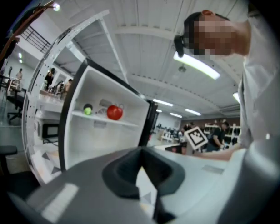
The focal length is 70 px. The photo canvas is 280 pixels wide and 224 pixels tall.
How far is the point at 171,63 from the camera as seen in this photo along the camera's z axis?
5.500 feet

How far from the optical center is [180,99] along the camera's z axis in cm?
354.1

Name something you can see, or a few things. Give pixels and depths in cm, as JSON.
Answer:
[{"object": "long white ceiling lamps", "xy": [197, 66], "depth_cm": 105.8}]

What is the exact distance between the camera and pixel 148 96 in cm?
444.9

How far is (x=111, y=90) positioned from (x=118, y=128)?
1.003ft

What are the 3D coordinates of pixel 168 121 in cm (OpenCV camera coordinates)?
(202.6, 63.7, 456.1)

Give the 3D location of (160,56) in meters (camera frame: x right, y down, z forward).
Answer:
(0.556, -1.538, 1.573)

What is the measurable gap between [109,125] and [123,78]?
1.210 metres

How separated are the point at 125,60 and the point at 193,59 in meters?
1.948

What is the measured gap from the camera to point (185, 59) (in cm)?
106.0

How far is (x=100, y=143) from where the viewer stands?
1.415ft

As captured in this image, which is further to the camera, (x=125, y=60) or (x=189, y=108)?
(x=189, y=108)

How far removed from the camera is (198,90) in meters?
2.268

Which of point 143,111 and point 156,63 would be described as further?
point 156,63

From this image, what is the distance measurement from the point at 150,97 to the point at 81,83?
442.6cm

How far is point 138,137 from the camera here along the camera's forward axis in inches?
16.46

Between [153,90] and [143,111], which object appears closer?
[143,111]

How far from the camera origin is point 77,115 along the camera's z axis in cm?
17.6
